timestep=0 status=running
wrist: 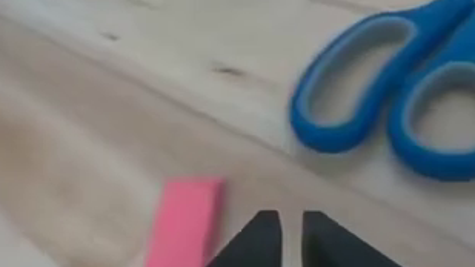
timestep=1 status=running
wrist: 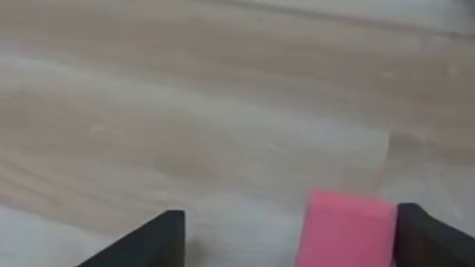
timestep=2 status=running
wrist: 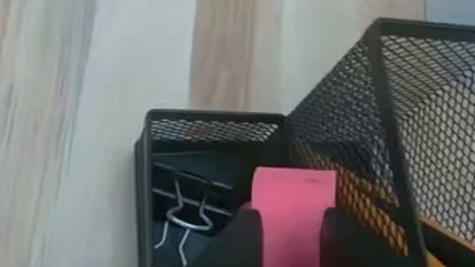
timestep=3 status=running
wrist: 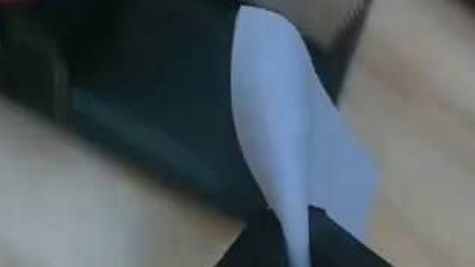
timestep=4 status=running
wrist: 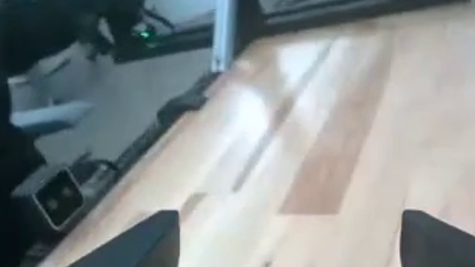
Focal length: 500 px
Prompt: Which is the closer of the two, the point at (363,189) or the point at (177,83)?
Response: The point at (363,189)

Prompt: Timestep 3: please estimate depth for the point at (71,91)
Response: Roughly 18.1 centimeters

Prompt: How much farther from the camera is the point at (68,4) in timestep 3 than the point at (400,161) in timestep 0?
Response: 4.0 centimeters

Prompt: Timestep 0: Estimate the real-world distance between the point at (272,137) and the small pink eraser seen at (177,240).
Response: Roughly 5.2 centimeters

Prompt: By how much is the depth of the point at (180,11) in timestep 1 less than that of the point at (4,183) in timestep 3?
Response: 4.3 centimeters

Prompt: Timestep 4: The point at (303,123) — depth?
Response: Roughly 47.0 centimeters

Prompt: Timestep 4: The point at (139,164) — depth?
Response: Roughly 50.8 centimeters

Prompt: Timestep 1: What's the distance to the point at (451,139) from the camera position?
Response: Roughly 10.5 centimeters

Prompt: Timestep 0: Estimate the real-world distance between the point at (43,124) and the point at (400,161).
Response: Roughly 15.2 centimeters

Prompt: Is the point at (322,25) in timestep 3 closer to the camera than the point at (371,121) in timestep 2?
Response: No

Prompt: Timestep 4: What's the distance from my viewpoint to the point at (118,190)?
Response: Roughly 47.1 centimeters

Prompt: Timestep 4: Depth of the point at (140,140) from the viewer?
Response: Roughly 55.7 centimeters

